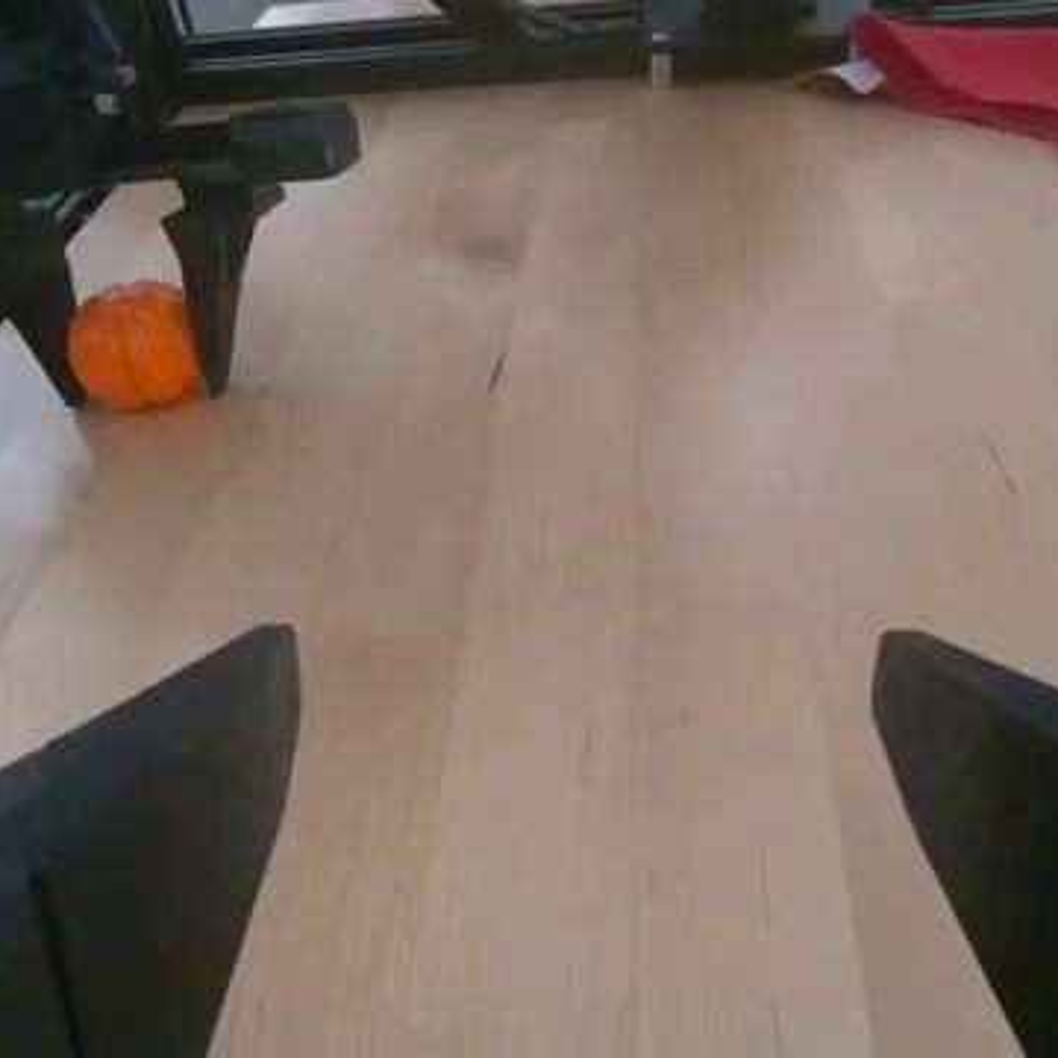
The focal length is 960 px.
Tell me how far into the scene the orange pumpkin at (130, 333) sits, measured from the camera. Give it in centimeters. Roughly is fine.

35 cm.

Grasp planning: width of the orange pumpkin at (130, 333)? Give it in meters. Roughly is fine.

0.04 m.

